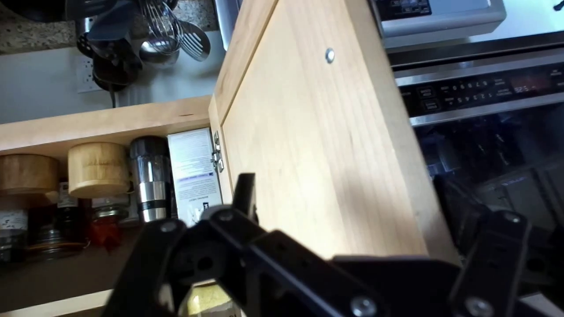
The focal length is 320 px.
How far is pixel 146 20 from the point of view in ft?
2.34

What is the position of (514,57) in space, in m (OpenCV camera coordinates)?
(0.347, -0.154, 0.487)

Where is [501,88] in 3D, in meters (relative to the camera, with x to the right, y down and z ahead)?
(0.313, -0.102, 0.466)

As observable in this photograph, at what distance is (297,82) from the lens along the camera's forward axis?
0.22 metres

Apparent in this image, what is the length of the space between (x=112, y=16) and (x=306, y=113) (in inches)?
23.23

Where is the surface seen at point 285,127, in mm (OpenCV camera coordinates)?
(1, -25, 249)

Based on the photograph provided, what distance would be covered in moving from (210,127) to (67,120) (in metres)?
0.21

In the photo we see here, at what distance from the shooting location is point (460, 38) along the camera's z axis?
924 mm

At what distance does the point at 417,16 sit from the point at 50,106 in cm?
95.4

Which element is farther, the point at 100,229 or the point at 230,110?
the point at 100,229

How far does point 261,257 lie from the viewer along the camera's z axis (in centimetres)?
8.8

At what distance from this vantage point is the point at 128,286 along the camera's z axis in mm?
82

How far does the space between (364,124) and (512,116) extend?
0.43m

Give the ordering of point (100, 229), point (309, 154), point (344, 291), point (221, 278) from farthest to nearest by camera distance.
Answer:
point (100, 229), point (309, 154), point (221, 278), point (344, 291)

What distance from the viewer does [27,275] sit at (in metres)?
0.60

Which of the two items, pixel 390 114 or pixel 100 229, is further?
pixel 100 229

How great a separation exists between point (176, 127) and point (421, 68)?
37.8 cm

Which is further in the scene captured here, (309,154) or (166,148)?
(166,148)

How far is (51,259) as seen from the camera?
23.84 inches

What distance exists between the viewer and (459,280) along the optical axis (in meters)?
0.08

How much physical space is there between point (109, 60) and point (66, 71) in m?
0.24

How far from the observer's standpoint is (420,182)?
0.14 m

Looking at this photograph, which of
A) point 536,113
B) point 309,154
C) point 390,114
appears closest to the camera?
point 390,114
